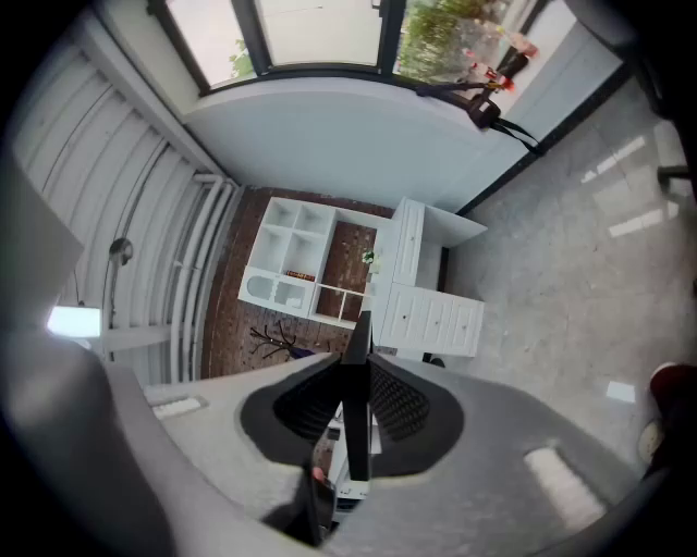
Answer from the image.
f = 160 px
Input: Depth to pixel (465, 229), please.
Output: 126.3 cm
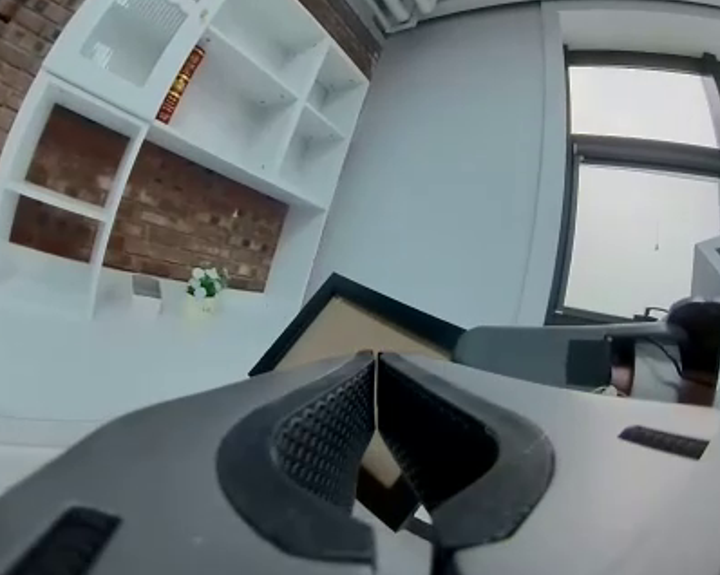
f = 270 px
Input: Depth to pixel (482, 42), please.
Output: 109.9 cm
